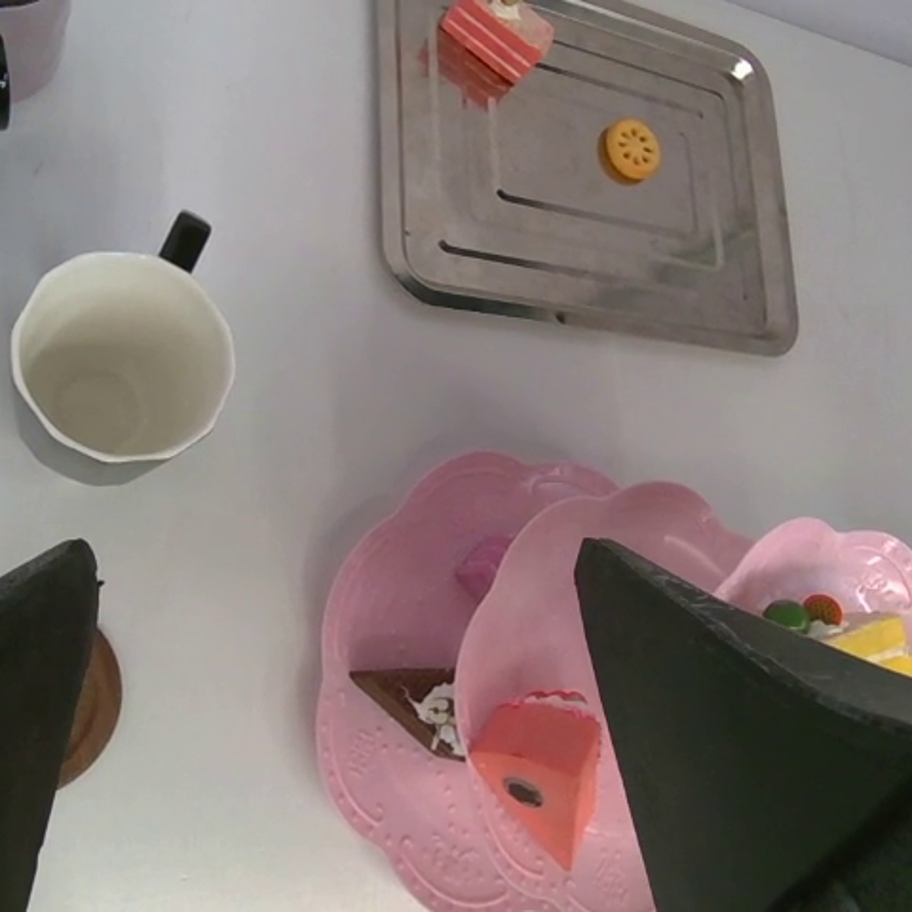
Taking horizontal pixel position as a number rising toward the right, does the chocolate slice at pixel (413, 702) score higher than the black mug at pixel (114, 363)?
Yes.
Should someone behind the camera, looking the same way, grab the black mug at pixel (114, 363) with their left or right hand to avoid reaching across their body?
Left.
